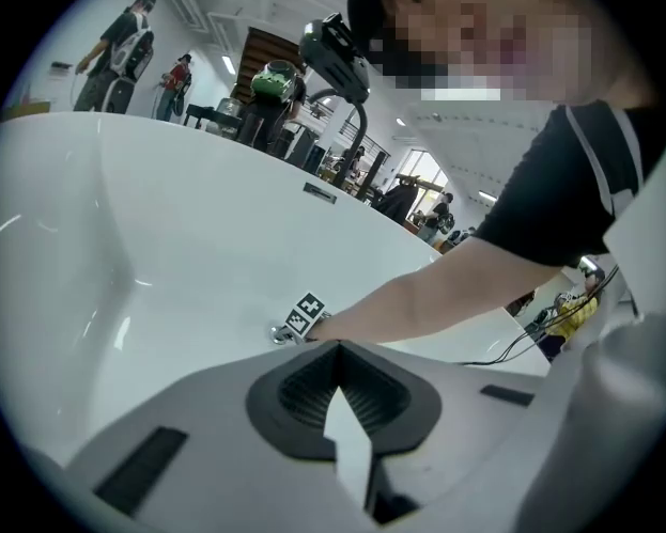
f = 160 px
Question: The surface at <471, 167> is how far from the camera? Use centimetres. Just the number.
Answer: 251.6

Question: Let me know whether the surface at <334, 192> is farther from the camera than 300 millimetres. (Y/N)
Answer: Y.

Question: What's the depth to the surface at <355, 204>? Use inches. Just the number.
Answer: 18.2

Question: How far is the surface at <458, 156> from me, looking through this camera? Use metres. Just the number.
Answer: 2.545

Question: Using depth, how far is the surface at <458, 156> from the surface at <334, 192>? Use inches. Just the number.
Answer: 160.7

